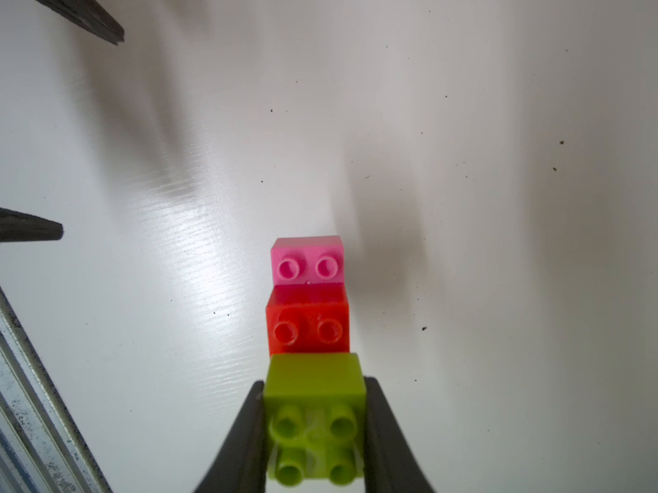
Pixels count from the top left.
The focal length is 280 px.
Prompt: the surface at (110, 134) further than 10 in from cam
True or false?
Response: false

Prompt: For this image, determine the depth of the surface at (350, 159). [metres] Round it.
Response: 0.20

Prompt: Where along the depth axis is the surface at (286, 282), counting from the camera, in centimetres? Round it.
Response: 11

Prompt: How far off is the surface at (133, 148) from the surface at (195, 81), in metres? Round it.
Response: 0.06

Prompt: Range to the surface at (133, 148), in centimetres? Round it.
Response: 18

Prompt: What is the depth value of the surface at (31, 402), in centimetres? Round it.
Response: 23

